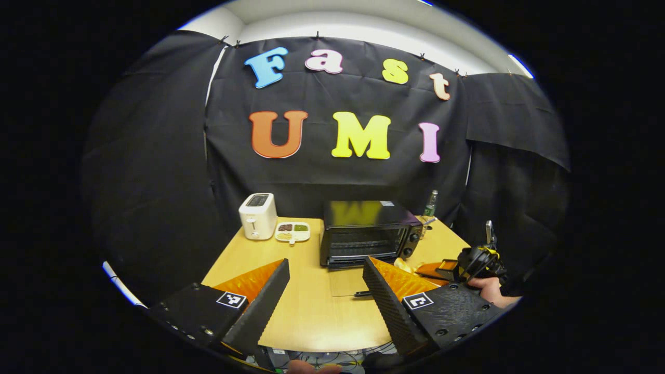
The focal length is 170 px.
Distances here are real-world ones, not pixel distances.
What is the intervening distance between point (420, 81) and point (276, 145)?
3.361ft

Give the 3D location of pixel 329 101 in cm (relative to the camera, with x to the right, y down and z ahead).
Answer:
(-1.1, -54.8, 77.4)

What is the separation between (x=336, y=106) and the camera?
0.785 m

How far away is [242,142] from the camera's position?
0.756 meters

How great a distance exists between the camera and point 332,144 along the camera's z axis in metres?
0.837

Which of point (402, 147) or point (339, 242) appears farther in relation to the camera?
point (402, 147)

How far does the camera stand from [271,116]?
75.0 cm

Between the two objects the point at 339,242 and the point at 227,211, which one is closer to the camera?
the point at 339,242

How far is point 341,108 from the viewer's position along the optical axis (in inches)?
31.13

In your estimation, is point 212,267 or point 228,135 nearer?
point 212,267

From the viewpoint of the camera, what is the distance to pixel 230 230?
884mm

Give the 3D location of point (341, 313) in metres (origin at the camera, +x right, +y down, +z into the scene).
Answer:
(0.024, 0.354, 0.313)

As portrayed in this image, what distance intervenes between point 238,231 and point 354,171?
672mm

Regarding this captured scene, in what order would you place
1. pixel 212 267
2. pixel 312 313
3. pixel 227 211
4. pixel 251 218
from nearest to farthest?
pixel 312 313, pixel 212 267, pixel 251 218, pixel 227 211

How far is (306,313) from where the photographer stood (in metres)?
0.307

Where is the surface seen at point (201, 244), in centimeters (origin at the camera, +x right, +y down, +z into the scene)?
(-71.1, 33.4, 65.5)

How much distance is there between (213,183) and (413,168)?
1.152m

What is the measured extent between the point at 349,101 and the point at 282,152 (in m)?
0.484

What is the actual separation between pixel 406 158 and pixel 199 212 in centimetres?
119.2

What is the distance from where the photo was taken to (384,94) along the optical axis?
78.0cm

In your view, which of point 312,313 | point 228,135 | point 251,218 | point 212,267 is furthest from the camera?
point 228,135

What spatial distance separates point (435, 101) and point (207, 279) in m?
1.516

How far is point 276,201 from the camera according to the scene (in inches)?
34.25
